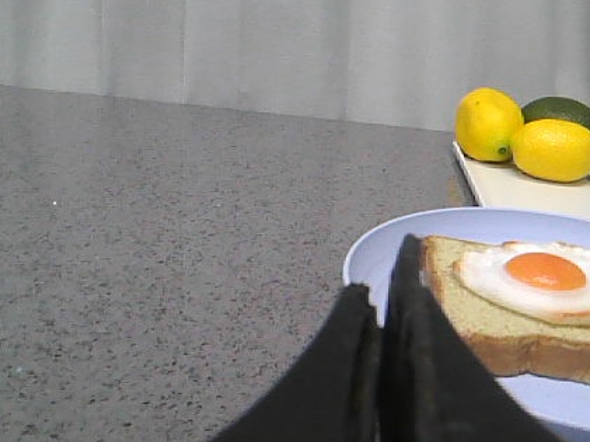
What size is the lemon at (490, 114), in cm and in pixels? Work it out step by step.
Physical size ~ 7.1 cm
Edge pixels: (475, 157), (499, 90)
Apparent size = sqrt((499 - 475)**2 + (157 - 90)**2) = 71 px
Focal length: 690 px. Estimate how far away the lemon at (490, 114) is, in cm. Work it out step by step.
Distance = focal length * physical size / apparent size = 690 * 7.1 / 71 = 69.0 cm
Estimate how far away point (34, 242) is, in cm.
40.3
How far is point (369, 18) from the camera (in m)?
0.756
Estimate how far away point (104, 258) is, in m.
0.393
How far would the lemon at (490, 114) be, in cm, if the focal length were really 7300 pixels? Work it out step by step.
Distance = focal length * physical size / apparent size = 7300 * 7.1 / 71 = 730.0 cm
